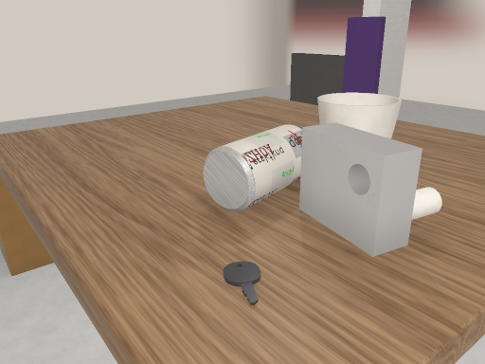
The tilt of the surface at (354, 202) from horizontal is 90°.
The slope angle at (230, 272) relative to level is 0°.
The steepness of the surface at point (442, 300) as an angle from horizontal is 0°.
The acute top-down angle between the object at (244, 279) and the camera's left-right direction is 79°.
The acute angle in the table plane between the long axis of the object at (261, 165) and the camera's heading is 39°.
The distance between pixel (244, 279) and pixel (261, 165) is 12.8 cm.
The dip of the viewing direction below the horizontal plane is 21°.
